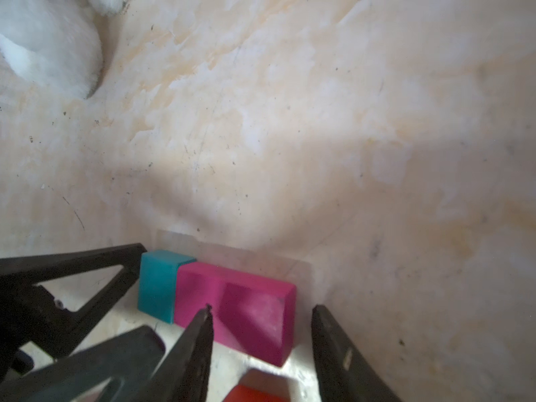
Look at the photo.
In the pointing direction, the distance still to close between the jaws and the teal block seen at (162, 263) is 3.2 centimetres.
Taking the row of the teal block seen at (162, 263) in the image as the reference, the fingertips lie below it.
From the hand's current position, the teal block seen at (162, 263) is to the left.
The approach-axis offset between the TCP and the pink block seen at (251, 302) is 0.6 centimetres.
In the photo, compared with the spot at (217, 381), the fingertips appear higher.
